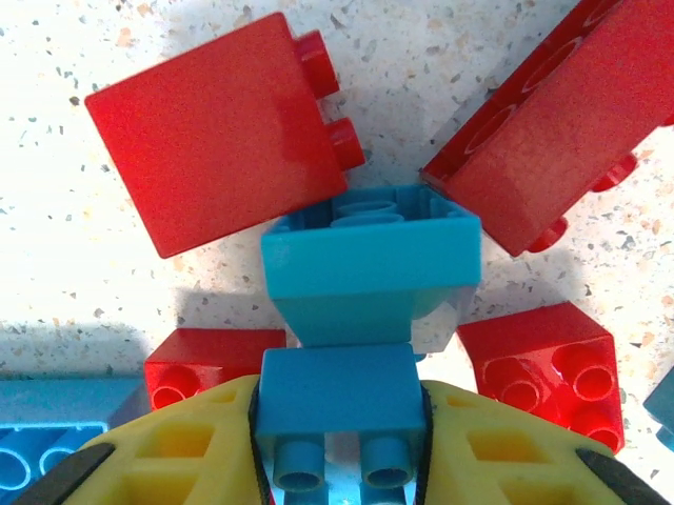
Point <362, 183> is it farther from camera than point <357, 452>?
Yes
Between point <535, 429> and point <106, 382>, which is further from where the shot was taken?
Point <106, 382>
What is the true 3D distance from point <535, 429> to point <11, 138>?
13.6 cm
